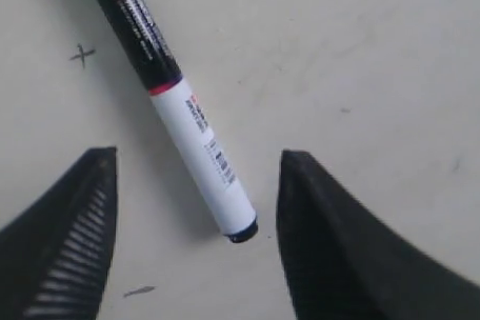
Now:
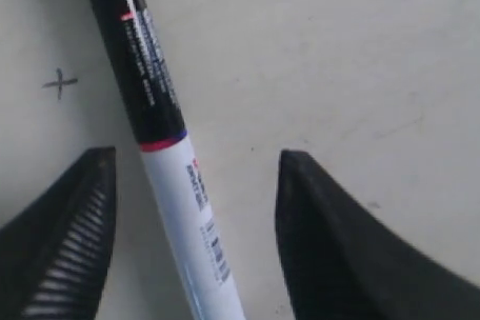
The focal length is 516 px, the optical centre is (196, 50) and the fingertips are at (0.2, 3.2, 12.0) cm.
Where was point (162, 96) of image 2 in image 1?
[158, 51]
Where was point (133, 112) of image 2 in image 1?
[138, 67]
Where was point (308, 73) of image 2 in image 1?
[274, 13]
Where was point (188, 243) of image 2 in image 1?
[196, 159]
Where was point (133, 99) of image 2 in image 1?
[136, 58]
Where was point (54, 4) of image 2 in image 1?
out of view
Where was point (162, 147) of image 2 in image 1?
[165, 90]
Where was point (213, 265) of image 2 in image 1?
[219, 173]
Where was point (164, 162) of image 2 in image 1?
[168, 101]
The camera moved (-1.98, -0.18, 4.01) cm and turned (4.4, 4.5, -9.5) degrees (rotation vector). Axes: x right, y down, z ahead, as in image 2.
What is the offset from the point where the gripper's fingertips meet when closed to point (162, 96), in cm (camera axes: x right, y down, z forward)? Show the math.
In image 1: (158, 51)
Lens distortion: small
Without the rotation = (158, 51) rotated by (-4.4, -4.5, 9.5) degrees = (114, 81)
Disparity in x = 114 - 162 = -48 px
Pixels from centre = 114 - 196 = -82 px
Depth = (focal length * move right - pixels from centre * move ahead) / disparity = (516 * (-1.98) - (-82) * 4.01) / (-48) = (-1021.68 - (-328.82)) / (-48) = -692.86 / (-48) = 14.4 cm
Right of the camera = (x - centre x) * depth / focal length = (162 - 196) * 14.4 / 516 = -0.9 cm
Down from the camera = (y - centre y) * depth / focal length = (96 - 50) * 14.4 / 516 = 1.3 cm
Offset = (right, down, depth) - fingertips = (-0.9, 1.3, 14.4) - (0.2, 3.2, 12.0) = (-1.1, -1.9, 2.4) cm
Between the fingers? no
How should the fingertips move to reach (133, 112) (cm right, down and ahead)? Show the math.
In image 1: (138, 67)
Lens distortion: small
Without the rotation = (138, 67) rotated by (-4.4, -4.5, 9.5) degrees = (91, 94)
Disparity in x = 91 - 133 = -42 px
Pixels from centre = 91 - 196 = -105 px
Depth = (focal length * move right - pixels from centre * move ahead) / disparity = (516 * (-1.98) - (-105) * 4.01) / (-42) = (-1021.68 - (-421.05)) / (-42) = -600.63 / (-42) = 14.3 cm
Right of the camera = (x - centre x) * depth / focal length = (133 - 196) * 14.3 / 516 = -1.7 cm
Down from the camera = (y - centre y) * depth / focal length = (112 - 50) * 14.3 / 516 = 1.7 cm
Offset = (right, down, depth) - fingertips = (-1.7, 1.7, 14.3) - (0.2, 3.2, 12.0) = (-1.9, -1.5, 2.3) cm
Between the fingers? no
